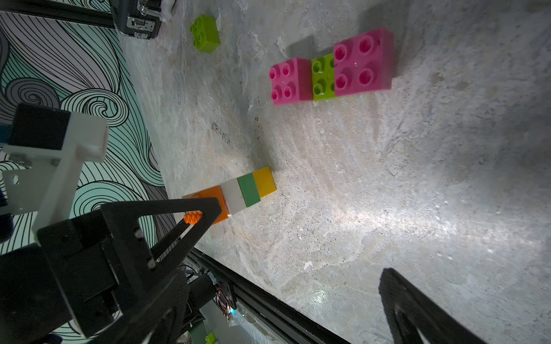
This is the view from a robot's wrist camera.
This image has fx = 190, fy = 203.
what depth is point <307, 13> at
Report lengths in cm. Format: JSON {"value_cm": 17.0}
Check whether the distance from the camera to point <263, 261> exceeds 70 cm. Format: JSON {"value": false}
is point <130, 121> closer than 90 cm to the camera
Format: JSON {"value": true}
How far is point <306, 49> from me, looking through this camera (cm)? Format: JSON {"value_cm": 17.8}
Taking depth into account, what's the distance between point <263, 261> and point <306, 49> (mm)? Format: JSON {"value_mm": 281}
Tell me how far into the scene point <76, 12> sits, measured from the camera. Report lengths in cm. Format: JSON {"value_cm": 54.6}
